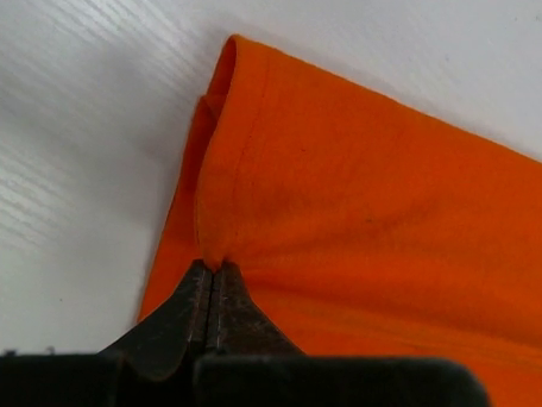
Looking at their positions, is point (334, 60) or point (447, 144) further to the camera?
point (447, 144)

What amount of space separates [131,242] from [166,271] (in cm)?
2.0

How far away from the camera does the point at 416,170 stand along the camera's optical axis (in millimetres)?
224

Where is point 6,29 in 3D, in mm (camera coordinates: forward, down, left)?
(163, -64, 96)

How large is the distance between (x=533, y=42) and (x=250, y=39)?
0.459 feet

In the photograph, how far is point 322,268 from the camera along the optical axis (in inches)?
8.69

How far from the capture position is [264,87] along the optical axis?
7.55 inches

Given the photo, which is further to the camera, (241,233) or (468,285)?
(468,285)

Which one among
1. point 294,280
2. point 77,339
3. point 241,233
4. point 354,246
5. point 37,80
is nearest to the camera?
point 77,339

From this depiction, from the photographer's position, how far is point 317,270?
0.723ft

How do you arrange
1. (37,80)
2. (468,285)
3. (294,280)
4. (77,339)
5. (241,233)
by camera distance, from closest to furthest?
1. (77,339)
2. (294,280)
3. (37,80)
4. (241,233)
5. (468,285)

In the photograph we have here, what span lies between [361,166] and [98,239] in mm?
121

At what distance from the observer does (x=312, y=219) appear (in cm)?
21.0

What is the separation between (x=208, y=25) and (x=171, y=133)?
0.148 feet

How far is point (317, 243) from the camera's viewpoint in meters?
0.215

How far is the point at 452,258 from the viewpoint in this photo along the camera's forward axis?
24.5 cm

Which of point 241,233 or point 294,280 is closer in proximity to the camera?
point 294,280

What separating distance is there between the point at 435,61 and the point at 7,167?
0.190 meters

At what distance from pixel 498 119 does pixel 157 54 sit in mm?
167

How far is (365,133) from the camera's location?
212 millimetres

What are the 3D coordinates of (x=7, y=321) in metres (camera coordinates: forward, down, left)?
(0.190, 0.051, 0.114)

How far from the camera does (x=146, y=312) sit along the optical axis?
123 millimetres

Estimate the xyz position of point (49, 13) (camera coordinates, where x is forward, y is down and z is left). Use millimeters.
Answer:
(166, -70, 81)
